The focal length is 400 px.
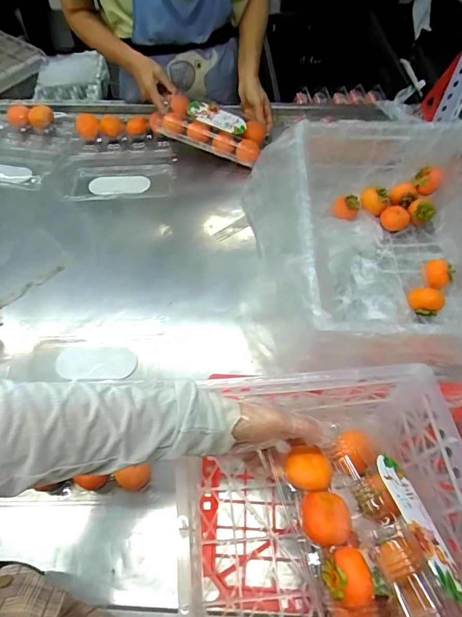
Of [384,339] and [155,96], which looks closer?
[384,339]

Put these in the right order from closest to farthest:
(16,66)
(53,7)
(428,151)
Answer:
(428,151) < (16,66) < (53,7)

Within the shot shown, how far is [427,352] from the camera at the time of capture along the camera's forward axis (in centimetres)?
60.2

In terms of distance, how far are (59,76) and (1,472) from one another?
161.1cm

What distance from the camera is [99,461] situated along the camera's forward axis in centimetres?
36.2

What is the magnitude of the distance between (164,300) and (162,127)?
419 mm

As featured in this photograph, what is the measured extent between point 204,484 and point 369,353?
306mm

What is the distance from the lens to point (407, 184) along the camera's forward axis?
83.8 centimetres

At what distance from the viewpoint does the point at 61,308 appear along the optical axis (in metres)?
0.73

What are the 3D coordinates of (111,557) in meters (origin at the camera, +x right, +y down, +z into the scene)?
(-0.161, 0.334, 0.507)

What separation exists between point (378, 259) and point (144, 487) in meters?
0.59

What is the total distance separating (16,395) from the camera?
325 millimetres

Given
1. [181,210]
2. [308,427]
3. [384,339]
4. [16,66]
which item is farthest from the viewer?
[16,66]

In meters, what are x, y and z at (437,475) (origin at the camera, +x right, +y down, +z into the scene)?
(0.237, 0.194, 0.458)

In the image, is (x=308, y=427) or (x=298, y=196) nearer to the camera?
(x=308, y=427)

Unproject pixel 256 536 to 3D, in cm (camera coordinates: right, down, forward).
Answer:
(3.3, 30.9, 52.2)

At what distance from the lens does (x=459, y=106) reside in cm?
86.9

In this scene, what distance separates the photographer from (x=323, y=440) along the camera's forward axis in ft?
1.34

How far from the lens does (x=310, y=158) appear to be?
0.82 meters

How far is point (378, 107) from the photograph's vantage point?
1.07 meters

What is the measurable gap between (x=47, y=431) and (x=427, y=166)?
2.690 feet

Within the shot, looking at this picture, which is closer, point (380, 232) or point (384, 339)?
point (384, 339)

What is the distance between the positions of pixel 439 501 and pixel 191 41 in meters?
1.06
